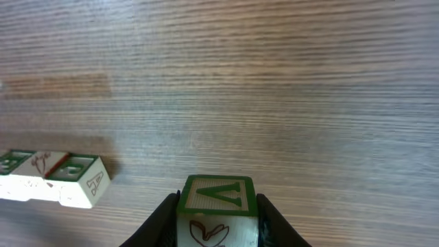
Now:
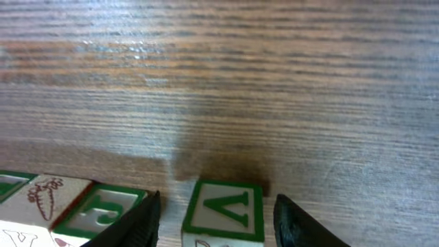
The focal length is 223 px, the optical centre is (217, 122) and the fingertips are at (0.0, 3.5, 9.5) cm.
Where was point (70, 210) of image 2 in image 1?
[54, 168]
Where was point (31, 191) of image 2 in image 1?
[33, 160]
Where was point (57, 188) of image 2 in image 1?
[48, 157]
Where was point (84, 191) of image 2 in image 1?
[63, 158]
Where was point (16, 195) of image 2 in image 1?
[25, 163]
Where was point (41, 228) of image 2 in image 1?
[39, 178]
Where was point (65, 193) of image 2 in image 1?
[52, 160]
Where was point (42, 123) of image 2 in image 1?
[32, 120]
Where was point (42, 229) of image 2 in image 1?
[39, 178]
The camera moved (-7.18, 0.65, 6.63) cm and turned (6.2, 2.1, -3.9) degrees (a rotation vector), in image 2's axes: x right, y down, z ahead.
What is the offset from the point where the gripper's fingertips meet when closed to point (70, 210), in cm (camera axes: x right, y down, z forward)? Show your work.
Same point in image 1: (54, 168)
Lens distortion: small, but the point shifts too little to triangulate reliably
Depth by eye ≈ 9.9 cm
Right of the camera = (x - centre x) · depth / focal length = (70 - 217) · 9.9 / 223 = -6.5 cm
Down from the camera = (y - centre y) · depth / focal length = (210 - 122) · 9.9 / 223 = 3.9 cm
Offset = (right, down, depth) - fingertips = (-6.5, 3.9, 9.9) - (0.0, 3.5, 9.5) = (-6.5, 0.4, 0.4) cm
Would closing now pinch that exact spot? no
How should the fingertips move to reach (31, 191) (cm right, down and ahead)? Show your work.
Same point in image 1: (33, 160)
Lens distortion: small, but the point shifts too little to triangulate reliably
Depth by eye ≈ 10.5 cm
Right of the camera = (x - centre x) · depth / focal length = (31 - 217) · 10.5 / 223 = -8.8 cm
Down from the camera = (y - centre y) · depth / focal length = (191 - 122) · 10.5 / 223 = 3.2 cm
Offset = (right, down, depth) - fingertips = (-8.8, 3.2, 10.5) - (0.0, 3.5, 9.5) = (-8.8, -0.3, 1.0) cm
Would closing now pinch that exact spot? no
